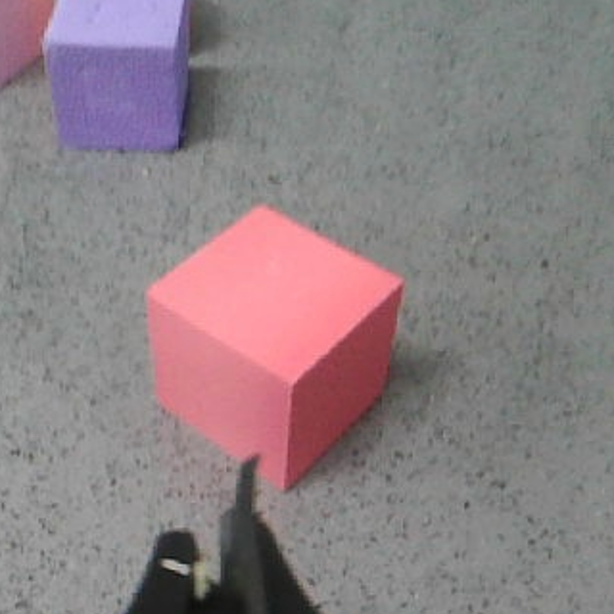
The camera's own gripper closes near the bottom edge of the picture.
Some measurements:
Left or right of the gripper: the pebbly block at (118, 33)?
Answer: left
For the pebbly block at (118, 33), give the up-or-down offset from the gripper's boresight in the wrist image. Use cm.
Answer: 5.2 centimetres up
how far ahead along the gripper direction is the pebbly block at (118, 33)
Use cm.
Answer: 34.5 centimetres
